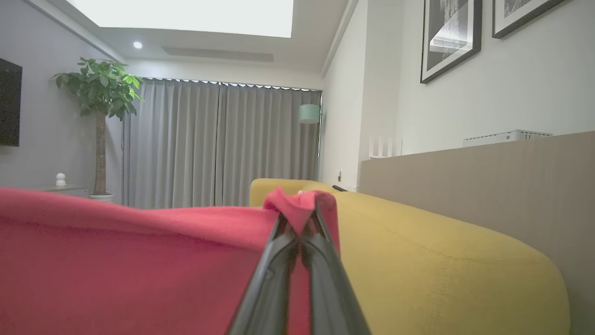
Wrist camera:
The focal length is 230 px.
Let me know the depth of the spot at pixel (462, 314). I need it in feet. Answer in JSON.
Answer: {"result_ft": 1.2}
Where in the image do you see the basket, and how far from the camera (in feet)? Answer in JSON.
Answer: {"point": null, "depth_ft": null}
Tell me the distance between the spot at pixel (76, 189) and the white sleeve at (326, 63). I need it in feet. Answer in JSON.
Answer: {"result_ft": null}
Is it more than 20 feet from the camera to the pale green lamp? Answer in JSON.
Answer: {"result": false}
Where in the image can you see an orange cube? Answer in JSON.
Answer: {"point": null}
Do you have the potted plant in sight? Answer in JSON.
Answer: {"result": true}
